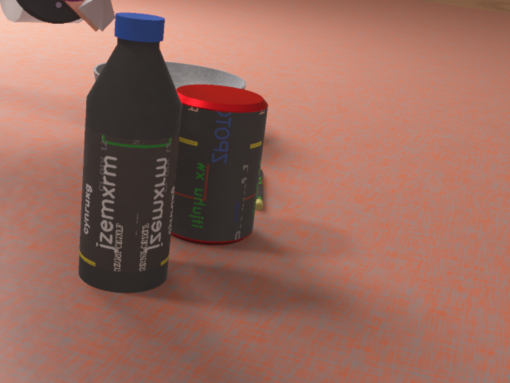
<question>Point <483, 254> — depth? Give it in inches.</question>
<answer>Roughly 25 inches.</answer>
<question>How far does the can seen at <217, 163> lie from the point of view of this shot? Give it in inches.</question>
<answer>The can seen at <217, 163> sits about 22 inches away.</answer>
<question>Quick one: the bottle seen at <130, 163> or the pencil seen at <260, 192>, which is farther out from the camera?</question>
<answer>Farther: the pencil</answer>
